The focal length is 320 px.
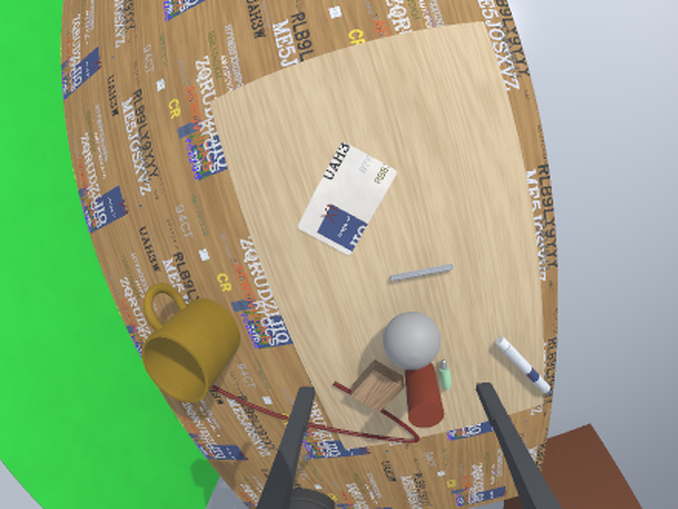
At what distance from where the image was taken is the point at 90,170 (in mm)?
304

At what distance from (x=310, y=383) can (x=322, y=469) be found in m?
0.163

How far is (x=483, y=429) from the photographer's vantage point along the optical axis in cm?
33.0

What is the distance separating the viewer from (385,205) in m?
0.274

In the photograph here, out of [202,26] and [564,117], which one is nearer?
[202,26]

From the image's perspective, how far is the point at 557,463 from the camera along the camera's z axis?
907 mm

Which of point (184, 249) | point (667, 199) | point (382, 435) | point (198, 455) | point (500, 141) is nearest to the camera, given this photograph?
point (500, 141)

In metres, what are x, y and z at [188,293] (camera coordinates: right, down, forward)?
(-0.165, 0.040, 0.327)

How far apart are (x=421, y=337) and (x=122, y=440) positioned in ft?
1.768

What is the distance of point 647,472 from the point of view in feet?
3.545

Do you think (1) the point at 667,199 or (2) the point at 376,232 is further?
(1) the point at 667,199

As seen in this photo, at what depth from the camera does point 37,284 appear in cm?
34.4

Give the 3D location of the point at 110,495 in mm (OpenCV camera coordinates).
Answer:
(-390, 374, 329)

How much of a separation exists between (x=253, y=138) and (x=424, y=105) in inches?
5.93

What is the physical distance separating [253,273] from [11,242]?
0.406 m

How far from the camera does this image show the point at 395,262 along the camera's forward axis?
0.287 m

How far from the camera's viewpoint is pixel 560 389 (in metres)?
0.976

